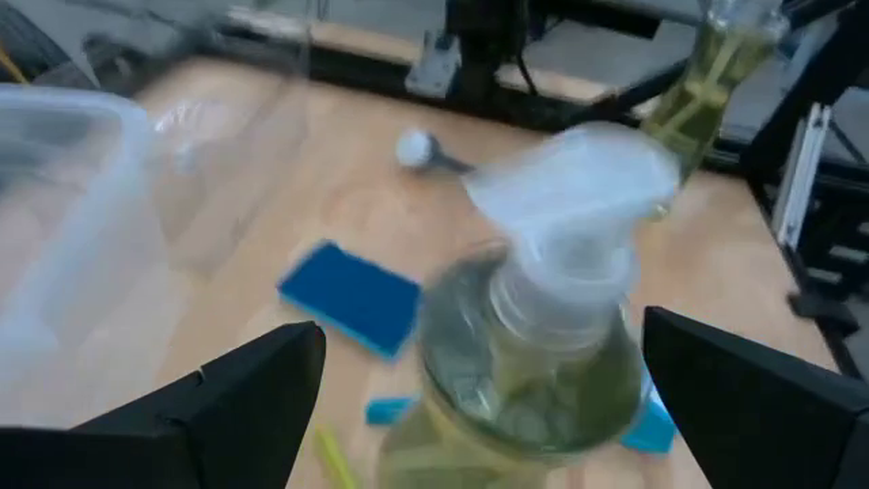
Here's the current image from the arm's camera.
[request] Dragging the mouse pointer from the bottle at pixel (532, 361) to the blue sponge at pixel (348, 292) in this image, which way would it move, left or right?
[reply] Left
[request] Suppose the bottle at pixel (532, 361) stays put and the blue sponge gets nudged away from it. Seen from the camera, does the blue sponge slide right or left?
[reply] Left
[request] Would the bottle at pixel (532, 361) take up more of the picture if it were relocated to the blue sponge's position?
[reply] No
